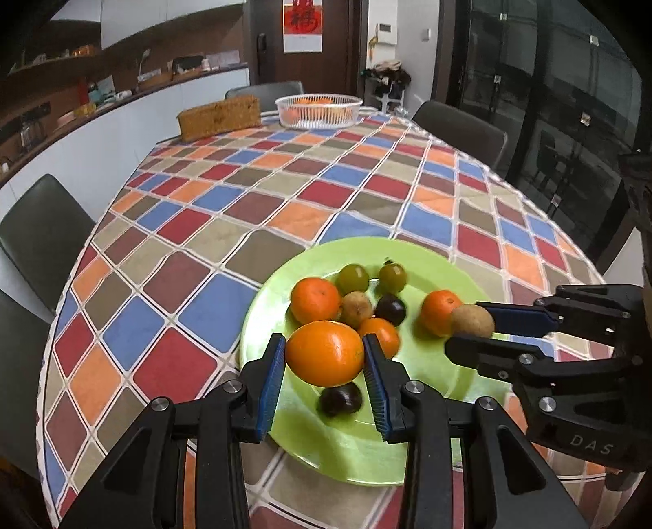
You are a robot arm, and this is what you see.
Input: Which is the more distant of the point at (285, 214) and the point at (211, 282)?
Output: The point at (285, 214)
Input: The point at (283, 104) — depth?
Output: 573 millimeters
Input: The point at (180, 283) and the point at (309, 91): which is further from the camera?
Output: The point at (309, 91)
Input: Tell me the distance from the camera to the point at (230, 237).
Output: 288 millimeters
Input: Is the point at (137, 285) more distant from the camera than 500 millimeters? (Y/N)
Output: N
